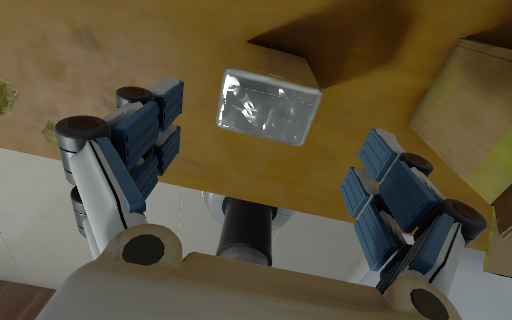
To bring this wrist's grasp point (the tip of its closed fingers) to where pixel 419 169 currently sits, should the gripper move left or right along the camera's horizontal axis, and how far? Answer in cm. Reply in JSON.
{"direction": "right", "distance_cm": 6.6}

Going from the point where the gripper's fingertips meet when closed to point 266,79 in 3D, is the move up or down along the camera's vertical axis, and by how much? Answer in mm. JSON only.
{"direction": "up", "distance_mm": 48}

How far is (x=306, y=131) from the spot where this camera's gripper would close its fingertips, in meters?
0.058

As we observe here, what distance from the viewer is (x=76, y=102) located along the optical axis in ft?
1.055

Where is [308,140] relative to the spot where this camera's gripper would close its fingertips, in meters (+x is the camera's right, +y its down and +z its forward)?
(0.062, -0.017, 0.183)

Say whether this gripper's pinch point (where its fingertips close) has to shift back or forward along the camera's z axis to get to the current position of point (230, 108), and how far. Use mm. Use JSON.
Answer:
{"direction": "forward", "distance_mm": 40}

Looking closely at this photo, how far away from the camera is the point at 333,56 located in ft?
0.896

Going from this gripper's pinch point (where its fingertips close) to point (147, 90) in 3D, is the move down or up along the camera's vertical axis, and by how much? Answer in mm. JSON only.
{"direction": "up", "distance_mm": 23}

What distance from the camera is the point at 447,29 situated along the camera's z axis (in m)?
0.253

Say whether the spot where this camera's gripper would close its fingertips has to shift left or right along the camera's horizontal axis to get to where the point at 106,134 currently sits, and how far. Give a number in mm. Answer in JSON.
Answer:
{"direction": "left", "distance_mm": 57}

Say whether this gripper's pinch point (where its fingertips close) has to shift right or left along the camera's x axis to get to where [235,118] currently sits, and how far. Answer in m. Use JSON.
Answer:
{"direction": "left", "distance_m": 0.024}

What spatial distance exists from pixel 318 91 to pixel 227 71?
66 mm

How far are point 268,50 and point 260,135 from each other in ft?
0.357

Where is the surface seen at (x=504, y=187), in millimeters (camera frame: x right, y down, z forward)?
(181, 20, 182)

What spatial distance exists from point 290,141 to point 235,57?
0.265 feet

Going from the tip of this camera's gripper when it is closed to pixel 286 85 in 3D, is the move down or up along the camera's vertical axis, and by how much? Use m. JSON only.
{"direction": "up", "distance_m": 0.044}

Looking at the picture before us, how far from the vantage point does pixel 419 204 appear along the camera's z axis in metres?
0.097

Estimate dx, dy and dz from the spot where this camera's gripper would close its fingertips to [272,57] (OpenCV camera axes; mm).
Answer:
(7, -85, 81)

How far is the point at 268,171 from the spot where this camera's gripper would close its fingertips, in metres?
0.217

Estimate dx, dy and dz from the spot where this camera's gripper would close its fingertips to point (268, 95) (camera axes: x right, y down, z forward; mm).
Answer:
(1, -38, 32)
